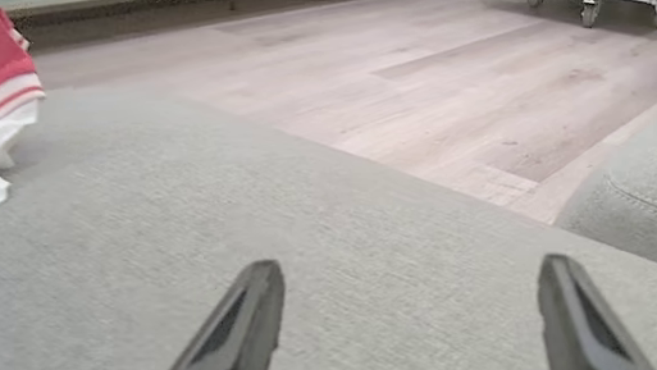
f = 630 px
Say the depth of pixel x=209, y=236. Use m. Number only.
0.33
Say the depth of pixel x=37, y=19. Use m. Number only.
2.44
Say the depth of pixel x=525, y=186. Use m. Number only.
1.23
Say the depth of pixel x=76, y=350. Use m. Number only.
0.26
